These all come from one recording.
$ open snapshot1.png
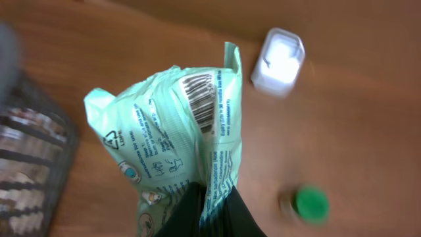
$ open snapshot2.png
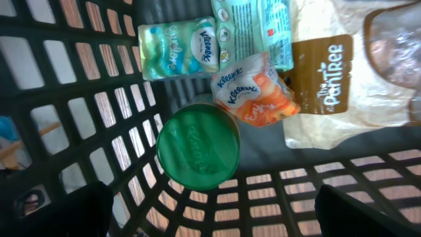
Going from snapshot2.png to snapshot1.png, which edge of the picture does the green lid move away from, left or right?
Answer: left
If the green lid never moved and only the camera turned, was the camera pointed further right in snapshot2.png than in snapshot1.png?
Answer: yes
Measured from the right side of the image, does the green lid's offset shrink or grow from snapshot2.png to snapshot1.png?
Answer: shrink
